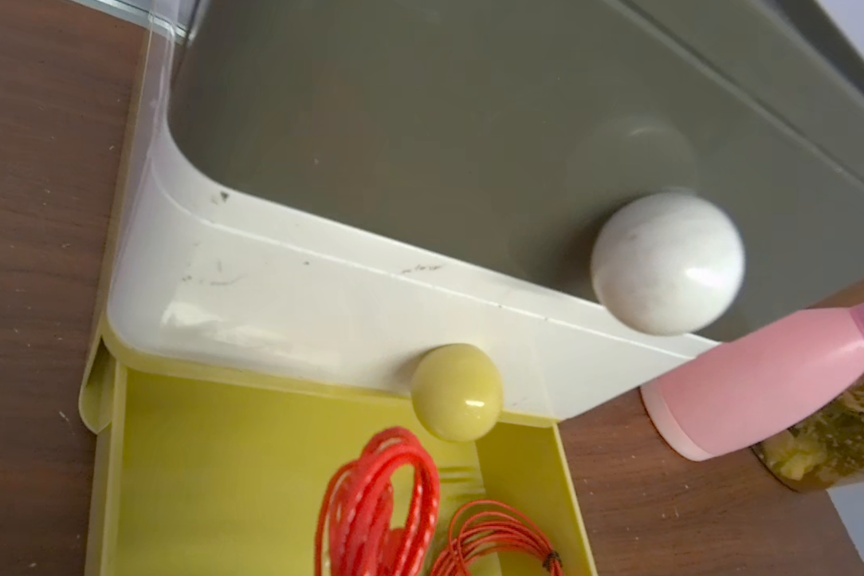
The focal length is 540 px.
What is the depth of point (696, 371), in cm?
39.4
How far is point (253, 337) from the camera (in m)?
0.151
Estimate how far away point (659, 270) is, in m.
0.110
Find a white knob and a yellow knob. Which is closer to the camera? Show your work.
White knob: at (669, 252), depth ≈ 10.9 cm
Yellow knob: at (456, 382), depth ≈ 16.0 cm
Depths: 10.9 < 16.0
Answer: white knob
